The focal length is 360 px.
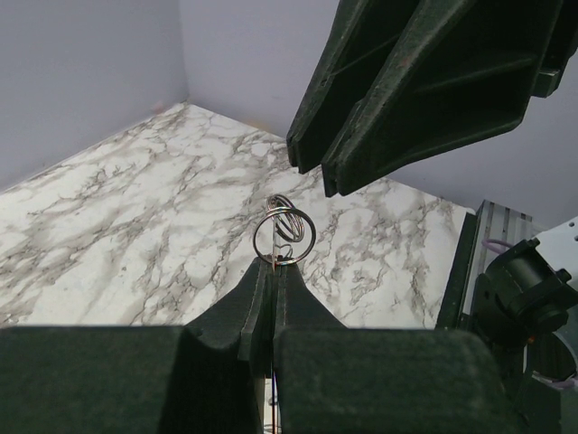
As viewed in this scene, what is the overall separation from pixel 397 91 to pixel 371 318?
16.91 inches

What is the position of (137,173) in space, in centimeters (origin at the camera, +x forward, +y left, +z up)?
(66.1, 29.0, 9.1)

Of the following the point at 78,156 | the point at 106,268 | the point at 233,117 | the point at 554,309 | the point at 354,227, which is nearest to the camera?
the point at 554,309

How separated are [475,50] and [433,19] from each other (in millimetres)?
26

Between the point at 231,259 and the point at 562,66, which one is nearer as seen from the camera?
the point at 562,66

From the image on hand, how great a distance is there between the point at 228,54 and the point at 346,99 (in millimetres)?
756

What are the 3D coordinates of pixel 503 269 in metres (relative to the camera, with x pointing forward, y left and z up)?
(0.411, -0.248, -0.057)

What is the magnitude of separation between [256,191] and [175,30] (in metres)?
0.441

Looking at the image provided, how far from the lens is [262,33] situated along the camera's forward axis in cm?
72.2

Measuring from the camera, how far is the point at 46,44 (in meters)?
0.571

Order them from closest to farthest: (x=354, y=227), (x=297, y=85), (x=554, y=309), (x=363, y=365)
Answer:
(x=363, y=365) < (x=554, y=309) < (x=354, y=227) < (x=297, y=85)

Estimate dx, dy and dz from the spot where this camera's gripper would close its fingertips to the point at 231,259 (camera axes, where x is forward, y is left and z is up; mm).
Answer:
(385, 84, -39)

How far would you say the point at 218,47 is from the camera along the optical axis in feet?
2.592

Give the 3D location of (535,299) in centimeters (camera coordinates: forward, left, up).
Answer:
(37.2, -25.8, -8.3)

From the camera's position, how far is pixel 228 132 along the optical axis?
2.638 feet

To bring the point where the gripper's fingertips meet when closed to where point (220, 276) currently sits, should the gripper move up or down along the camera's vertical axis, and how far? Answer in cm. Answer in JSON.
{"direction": "down", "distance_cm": 6.0}

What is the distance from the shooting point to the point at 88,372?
0.031m

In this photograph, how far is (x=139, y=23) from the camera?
701 millimetres

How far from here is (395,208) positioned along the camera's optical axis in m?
0.667

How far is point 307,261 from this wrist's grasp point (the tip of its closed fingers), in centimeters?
40.2

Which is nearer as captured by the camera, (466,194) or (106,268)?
(106,268)

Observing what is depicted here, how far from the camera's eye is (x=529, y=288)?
38.1cm

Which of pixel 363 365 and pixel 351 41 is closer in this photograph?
pixel 363 365

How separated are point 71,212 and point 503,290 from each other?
63.5 cm

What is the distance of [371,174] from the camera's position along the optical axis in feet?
0.362

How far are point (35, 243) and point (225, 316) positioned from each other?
0.565 metres

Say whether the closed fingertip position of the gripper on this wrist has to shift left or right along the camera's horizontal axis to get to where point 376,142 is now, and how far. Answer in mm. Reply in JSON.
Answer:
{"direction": "right", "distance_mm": 31}
